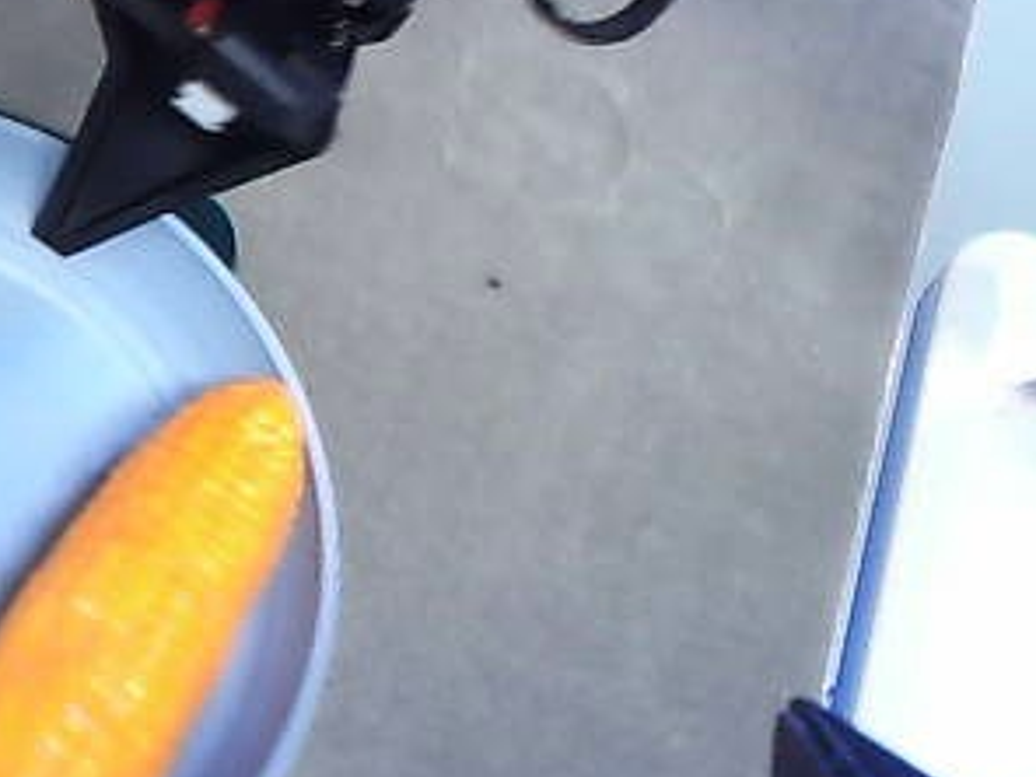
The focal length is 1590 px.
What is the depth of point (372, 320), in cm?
49.9
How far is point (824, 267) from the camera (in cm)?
52.7
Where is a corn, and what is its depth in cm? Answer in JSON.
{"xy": [40, 771], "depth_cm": 33.3}
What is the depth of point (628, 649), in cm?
46.2
